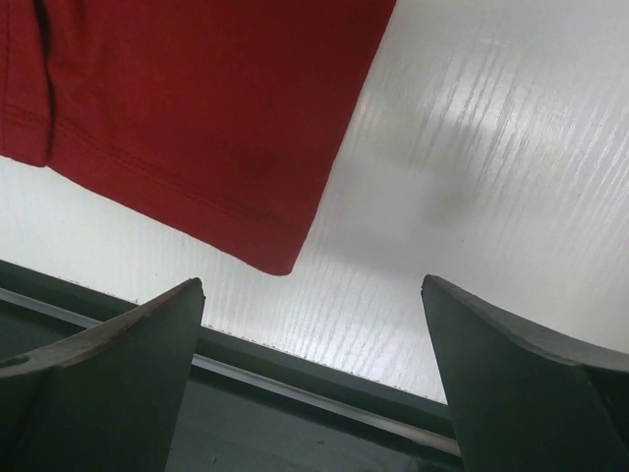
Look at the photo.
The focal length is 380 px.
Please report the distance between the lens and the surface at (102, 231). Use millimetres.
199mm
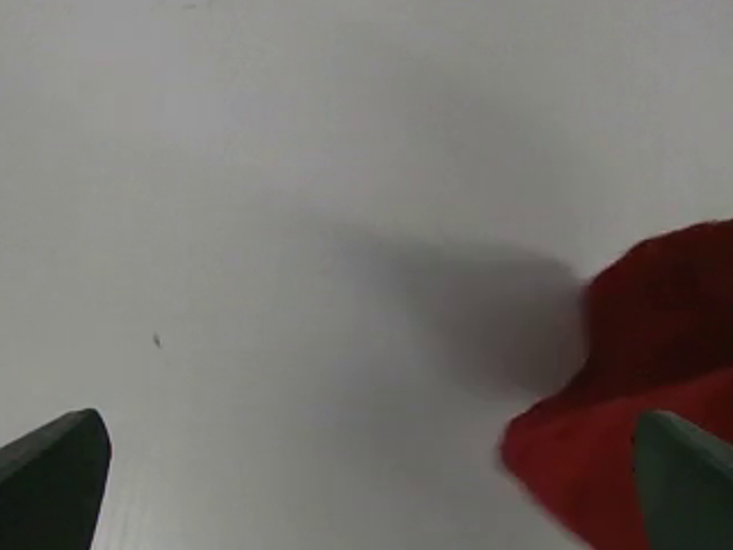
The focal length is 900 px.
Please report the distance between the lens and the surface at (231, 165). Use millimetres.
458mm
